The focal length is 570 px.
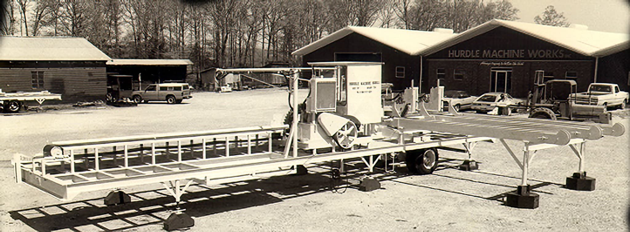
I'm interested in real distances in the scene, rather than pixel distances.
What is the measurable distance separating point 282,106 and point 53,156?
25.9 meters

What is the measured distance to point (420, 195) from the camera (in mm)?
11133

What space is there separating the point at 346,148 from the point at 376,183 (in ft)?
3.82

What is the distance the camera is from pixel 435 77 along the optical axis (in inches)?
1631

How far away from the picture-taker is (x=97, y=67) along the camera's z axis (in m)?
36.9

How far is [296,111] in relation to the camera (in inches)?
391

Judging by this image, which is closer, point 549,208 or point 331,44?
point 549,208

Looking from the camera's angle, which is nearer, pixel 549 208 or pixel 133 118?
pixel 549 208

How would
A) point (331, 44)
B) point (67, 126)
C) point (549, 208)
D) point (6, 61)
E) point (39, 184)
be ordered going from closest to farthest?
point (39, 184) → point (549, 208) → point (67, 126) → point (6, 61) → point (331, 44)

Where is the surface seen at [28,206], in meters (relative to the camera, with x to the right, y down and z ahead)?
(-5.17, 1.62, 10.21)

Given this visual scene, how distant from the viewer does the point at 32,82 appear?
113ft

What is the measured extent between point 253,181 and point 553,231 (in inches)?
254

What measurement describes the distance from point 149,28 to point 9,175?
65526mm

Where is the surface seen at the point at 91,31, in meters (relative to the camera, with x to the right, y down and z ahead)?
(-26.33, -9.96, 66.88)

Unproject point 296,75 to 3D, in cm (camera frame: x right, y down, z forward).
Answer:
(-33, -72, 1011)

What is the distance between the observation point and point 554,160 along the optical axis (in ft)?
50.6

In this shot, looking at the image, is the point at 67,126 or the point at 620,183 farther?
the point at 67,126

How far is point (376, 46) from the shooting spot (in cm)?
4625

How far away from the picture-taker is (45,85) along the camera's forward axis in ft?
115

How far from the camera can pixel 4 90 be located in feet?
110

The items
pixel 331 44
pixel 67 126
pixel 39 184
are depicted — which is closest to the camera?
pixel 39 184

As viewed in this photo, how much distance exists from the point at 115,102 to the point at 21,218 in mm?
29274

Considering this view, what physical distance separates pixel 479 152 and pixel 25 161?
12420mm
